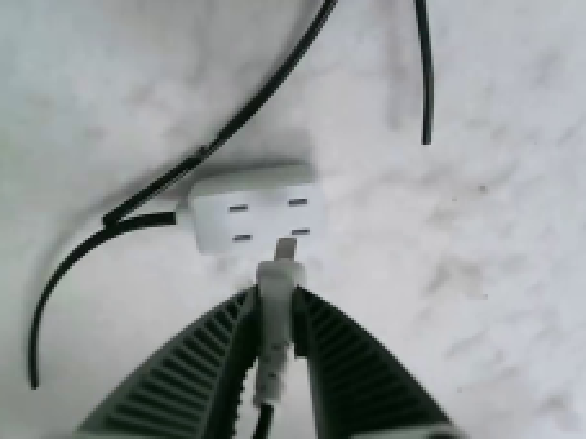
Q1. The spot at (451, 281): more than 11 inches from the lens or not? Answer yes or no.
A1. no

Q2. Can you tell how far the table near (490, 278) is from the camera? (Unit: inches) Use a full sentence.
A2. The camera's distance to the table near (490, 278) comes out to 8.4 inches.

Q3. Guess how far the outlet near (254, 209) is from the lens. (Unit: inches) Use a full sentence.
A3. The distance between the lens and the outlet near (254, 209) is 7.0 inches.

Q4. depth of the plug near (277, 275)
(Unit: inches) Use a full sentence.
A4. The scene depth at the plug near (277, 275) is 5.0 inches.

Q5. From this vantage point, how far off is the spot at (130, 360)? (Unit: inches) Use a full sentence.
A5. From the viewpoint of this photo, the spot at (130, 360) is 8.5 inches away.

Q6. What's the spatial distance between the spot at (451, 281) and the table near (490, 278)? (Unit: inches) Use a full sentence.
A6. The distance of the spot at (451, 281) from the table near (490, 278) is about 0.7 inches.

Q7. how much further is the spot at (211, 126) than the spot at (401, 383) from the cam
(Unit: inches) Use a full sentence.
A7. In this image, the spot at (211, 126) is behind the spot at (401, 383) by roughly 3.4 inches.

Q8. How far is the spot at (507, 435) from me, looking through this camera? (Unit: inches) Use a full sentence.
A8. The scene depth at the spot at (507, 435) is 10.0 inches.

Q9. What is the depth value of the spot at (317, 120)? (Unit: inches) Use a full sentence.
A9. The depth of the spot at (317, 120) is 7.1 inches.

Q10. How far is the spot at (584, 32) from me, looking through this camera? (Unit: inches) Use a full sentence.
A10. The distance from the camera to the spot at (584, 32) is 6.8 inches.

